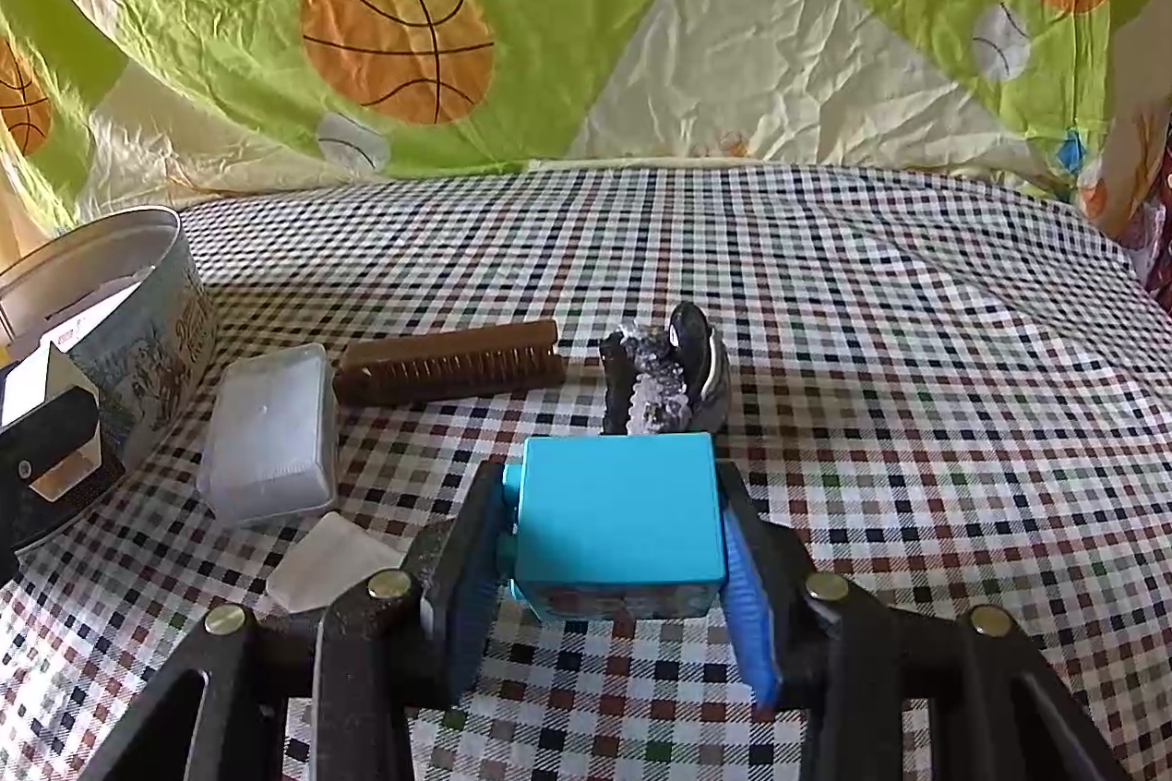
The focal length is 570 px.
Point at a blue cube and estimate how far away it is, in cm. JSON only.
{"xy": [615, 517], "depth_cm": 9.9}
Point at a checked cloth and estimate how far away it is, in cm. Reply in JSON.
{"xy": [968, 409], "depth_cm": 21.3}
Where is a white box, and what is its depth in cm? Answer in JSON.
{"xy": [271, 434], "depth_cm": 18.4}
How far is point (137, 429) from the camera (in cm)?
19.5
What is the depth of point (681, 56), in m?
0.385
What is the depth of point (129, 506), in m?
0.174
